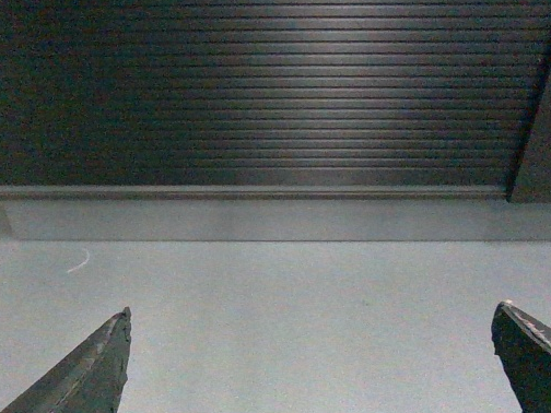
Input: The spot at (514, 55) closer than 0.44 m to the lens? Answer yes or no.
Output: no
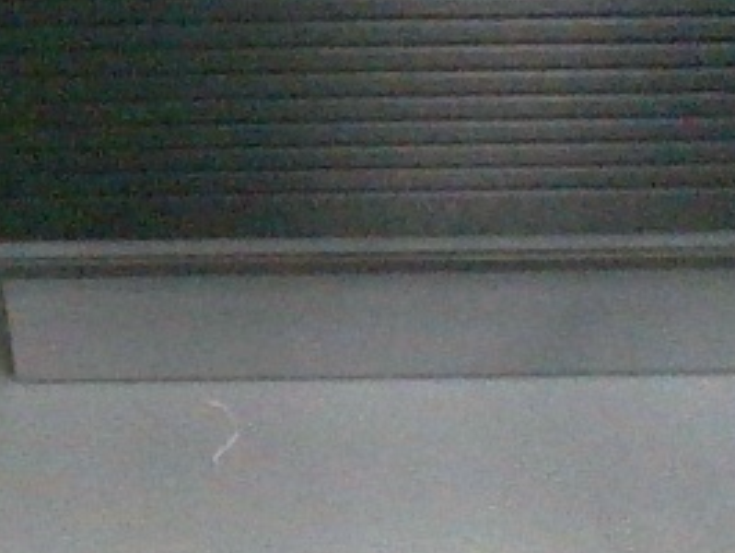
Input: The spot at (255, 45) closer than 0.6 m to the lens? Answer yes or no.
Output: no
